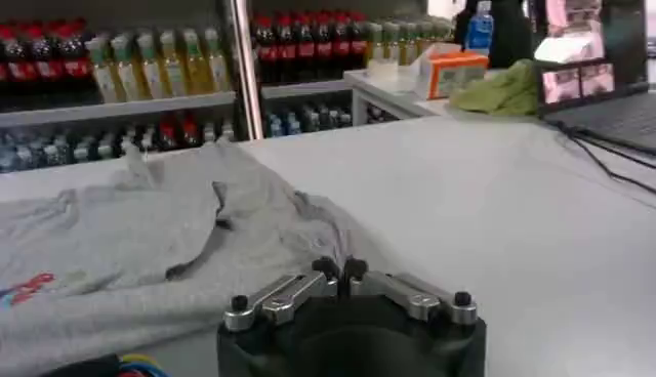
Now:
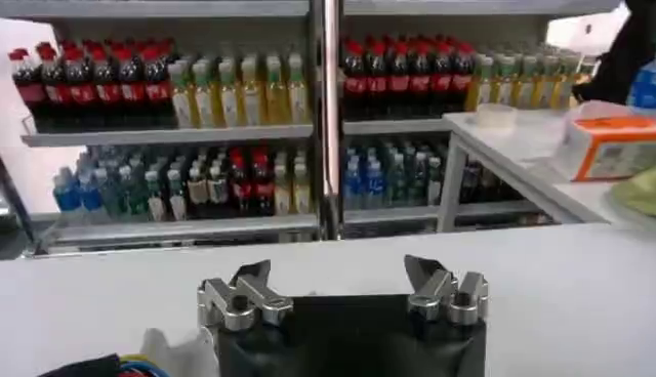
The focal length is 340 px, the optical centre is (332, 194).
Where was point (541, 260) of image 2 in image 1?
[392, 134]
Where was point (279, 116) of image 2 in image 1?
[202, 86]
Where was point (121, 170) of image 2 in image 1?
[46, 150]
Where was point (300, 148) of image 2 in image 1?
[226, 118]
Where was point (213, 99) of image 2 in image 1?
[136, 74]
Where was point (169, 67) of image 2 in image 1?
[86, 43]
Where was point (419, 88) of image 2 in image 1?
[324, 54]
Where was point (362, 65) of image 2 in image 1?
[272, 35]
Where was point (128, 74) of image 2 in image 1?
[43, 51]
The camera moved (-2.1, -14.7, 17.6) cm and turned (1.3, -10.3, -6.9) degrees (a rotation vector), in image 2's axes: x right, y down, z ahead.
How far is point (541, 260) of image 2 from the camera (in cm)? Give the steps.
In image 1: (392, 134)
Lens distortion: small
Corrected for the turn = (392, 134) rotated by (-1.3, 10.3, 6.9) degrees = (464, 151)
Shift in y = 151 - 260 = -109 px
Pixels from centre = 151 - 194 = -43 px
Depth = (focal length × move down - pixels from centre × move ahead) / shift = (340 × (-14.7) - (-43) × 17.6) / (-109) = (-4998 - (-756.8)) / (-109) = -4241.2 / (-109) = 38.9 cm
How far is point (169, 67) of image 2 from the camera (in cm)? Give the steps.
In image 1: (86, 43)
Lens distortion: small
Corrected for the turn = (86, 43) rotated by (-1.3, 10.3, 6.9) degrees = (187, 44)
Shift in y = 44 - 67 = -23 px
Pixels from centre = 44 - 194 = -150 px
Depth = (focal length × move down - pixels from centre × move ahead) / shift = (340 × (-14.7) - (-150) × 17.6) / (-23) = (-4998 - (-2640)) / (-23) = -2358 / (-23) = 102.5 cm
